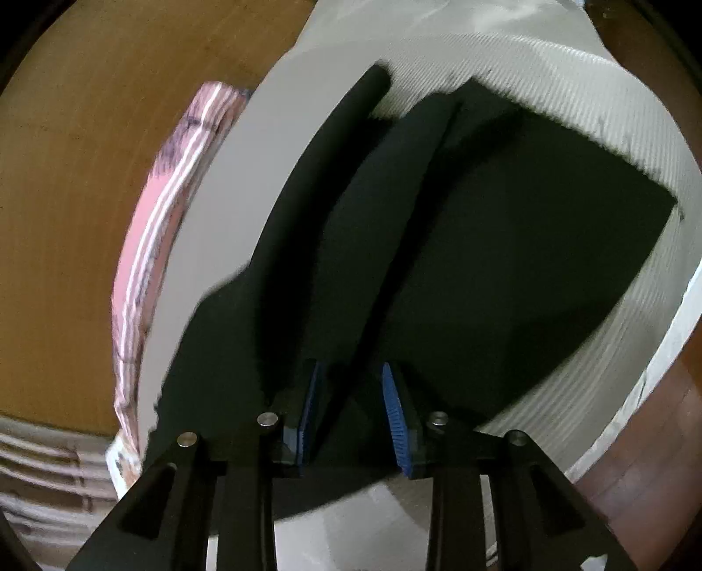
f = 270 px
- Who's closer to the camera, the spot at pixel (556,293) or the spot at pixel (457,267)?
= spot at pixel (556,293)
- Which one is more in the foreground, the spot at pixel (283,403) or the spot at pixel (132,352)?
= spot at pixel (283,403)
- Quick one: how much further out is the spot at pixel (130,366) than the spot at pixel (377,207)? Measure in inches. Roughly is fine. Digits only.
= 15
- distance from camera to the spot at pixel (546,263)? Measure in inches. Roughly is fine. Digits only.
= 3
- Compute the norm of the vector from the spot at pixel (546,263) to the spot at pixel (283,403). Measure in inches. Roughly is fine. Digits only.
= 5
